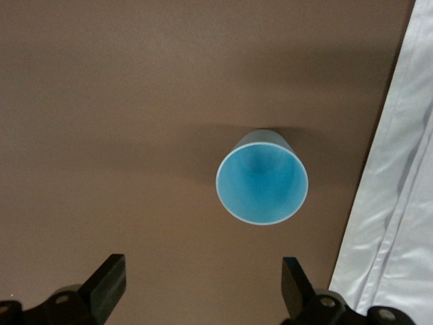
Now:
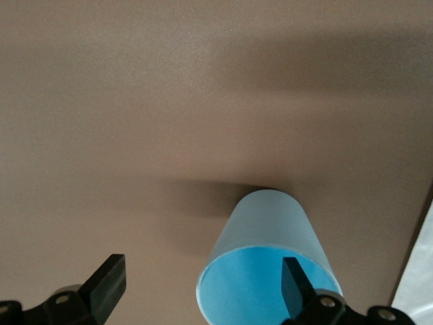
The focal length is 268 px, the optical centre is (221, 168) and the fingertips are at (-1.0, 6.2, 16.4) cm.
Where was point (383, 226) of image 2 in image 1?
[342, 156]
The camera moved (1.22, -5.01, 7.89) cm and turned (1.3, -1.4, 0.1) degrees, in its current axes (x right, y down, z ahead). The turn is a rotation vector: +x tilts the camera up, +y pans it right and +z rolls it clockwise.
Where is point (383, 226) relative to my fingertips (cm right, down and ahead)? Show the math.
Match in image 1: (342, 156)
Lens distortion: small
Without the rotation = (342, 156) rotated by (-1.3, 1.4, -0.1) degrees = (350, 162)
Parallax in y = 162 − 226 = -64 px
Pixels from centre = 162 − 168 = -6 px
Depth = (focal length × move down − pixels from centre × move ahead) / parallax = (268 × (-5.01) − (-6) × 7.89) / (-64) = (-1342.68 − (-47.34)) / (-64) = -1295.34 / (-64) = 20.2 cm
Right of the camera ≈ 12.4 cm
Down from the camera ≈ 4.4 cm
From the fingertips = (right, down, depth) − fingertips = (12.4, 4.4, 20.2) − (-1.0, 6.2, 16.4) = (13.4, -1.8, 3.8) cm
Between the fingers? no
